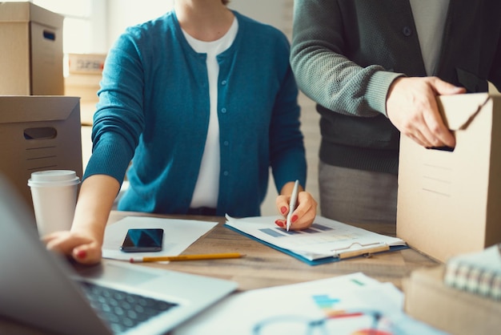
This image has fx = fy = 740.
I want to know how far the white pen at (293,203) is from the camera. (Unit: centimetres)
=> It's 141.8 centimetres away.
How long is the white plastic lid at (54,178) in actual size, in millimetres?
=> Estimated 89 millimetres.
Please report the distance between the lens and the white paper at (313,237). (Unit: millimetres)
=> It's about 1348 millimetres away.
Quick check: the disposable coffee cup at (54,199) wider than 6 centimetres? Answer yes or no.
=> Yes.
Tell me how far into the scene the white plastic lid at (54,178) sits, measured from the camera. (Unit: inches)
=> 52.4 inches or so.
